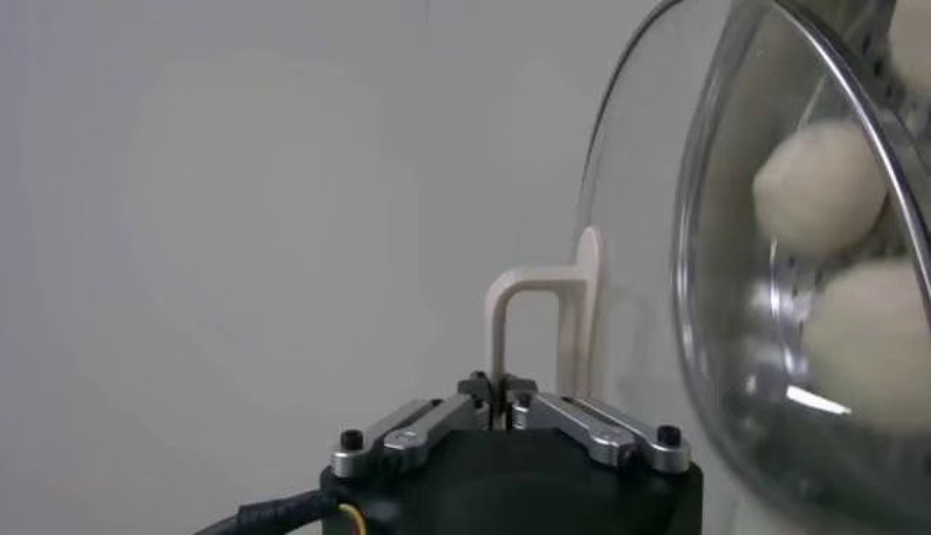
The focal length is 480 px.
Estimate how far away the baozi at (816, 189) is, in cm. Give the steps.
True size: about 7.1 cm
Endpoints: (790, 136), (845, 246)
Apparent size = sqrt((845 - 790)^2 + (246 - 136)^2) = 123 px
Depth = focal length * true size / apparent size = 480 * 7.1 / 123 = 27.7 cm
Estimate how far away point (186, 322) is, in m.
0.613
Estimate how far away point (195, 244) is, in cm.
59.6
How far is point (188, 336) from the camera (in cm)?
61.6
